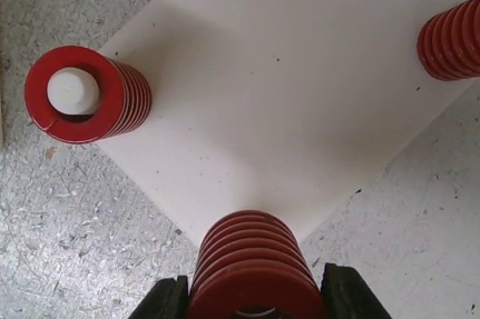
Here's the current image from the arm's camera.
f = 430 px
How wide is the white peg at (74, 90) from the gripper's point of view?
1.4 centimetres.
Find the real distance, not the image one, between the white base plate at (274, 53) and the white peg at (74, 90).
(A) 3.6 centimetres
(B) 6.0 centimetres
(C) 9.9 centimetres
C
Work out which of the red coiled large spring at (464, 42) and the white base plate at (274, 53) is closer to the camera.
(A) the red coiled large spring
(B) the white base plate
A
